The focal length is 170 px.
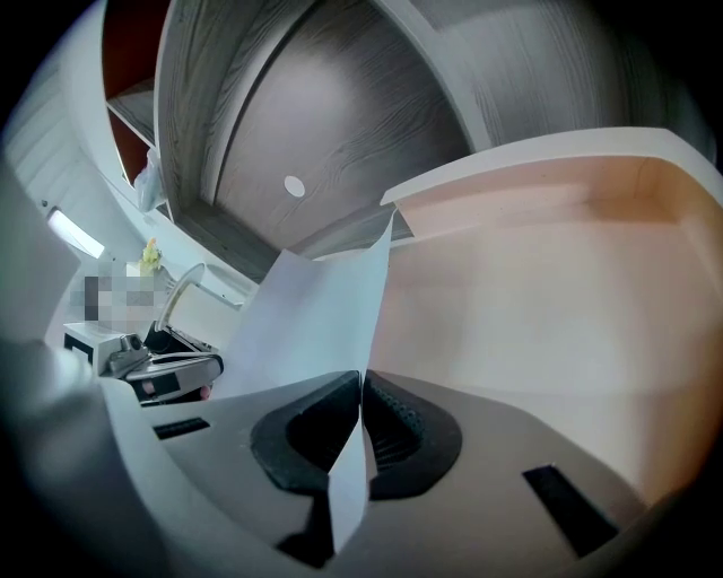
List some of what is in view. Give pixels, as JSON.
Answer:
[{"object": "sheet", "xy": [312, 322]}]

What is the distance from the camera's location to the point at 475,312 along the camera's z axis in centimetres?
9.2

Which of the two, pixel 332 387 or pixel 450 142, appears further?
pixel 450 142

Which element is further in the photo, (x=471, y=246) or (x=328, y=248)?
(x=328, y=248)

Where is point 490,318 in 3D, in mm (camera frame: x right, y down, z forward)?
(75, 18, 84)

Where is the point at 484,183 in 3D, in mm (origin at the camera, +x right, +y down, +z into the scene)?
(79, -67, 85)

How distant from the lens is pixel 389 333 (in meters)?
0.12

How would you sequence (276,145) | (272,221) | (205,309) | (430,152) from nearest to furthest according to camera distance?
1. (430,152)
2. (276,145)
3. (272,221)
4. (205,309)

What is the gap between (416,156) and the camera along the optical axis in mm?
197

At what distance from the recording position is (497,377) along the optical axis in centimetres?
6.6

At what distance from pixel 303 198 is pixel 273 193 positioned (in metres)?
0.08

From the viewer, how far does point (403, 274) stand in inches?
5.67

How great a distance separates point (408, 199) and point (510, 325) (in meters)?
0.11

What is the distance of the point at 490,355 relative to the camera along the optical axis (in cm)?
7.4

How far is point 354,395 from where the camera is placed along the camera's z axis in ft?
0.31

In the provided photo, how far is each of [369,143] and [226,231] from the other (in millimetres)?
505

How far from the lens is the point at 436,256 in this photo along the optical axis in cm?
13.2

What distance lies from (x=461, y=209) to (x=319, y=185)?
272 millimetres
